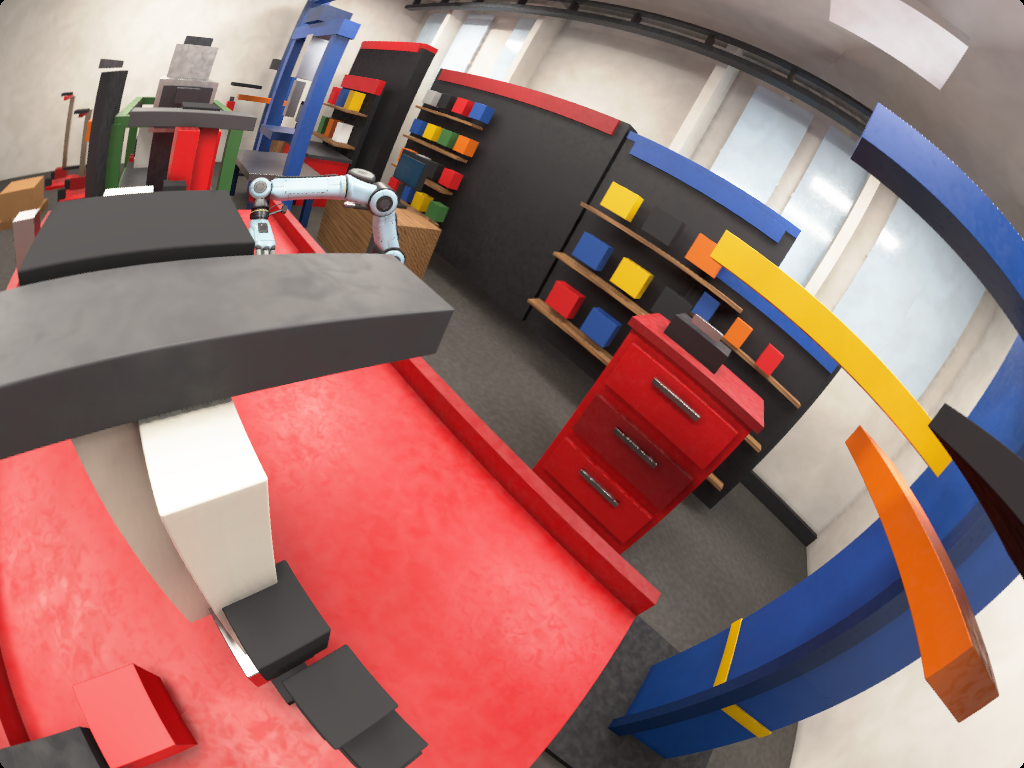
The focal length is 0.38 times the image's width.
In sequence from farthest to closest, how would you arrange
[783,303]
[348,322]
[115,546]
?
[783,303] → [115,546] → [348,322]

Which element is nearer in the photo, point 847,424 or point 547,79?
point 847,424

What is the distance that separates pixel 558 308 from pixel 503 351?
2.291 ft

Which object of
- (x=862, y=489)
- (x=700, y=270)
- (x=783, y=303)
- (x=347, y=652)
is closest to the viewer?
(x=347, y=652)

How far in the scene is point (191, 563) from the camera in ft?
0.472

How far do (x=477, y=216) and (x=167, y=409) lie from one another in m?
3.992

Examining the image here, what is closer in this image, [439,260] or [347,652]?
[347,652]

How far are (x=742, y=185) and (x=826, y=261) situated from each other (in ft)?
3.932

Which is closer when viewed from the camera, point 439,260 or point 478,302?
point 478,302

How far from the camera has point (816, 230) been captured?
9.113 feet

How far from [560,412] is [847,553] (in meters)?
2.442

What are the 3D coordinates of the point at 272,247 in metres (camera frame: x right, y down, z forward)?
(-0.728, -0.415, 0.960)

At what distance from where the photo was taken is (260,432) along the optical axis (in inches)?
31.55

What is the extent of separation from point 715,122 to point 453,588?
4744mm

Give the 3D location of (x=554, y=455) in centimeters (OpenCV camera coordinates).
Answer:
(25.7, 43.3, 229.0)

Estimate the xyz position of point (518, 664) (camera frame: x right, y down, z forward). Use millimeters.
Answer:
(14, 585, 653)

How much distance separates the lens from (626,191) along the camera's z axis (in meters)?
2.606

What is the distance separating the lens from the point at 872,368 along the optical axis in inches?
26.77

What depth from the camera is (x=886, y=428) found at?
2.674 meters

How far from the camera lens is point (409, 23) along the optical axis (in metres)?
4.996

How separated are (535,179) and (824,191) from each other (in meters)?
2.992

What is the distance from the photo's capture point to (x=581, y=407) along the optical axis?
215.7 centimetres

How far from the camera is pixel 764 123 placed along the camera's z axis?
9.080ft
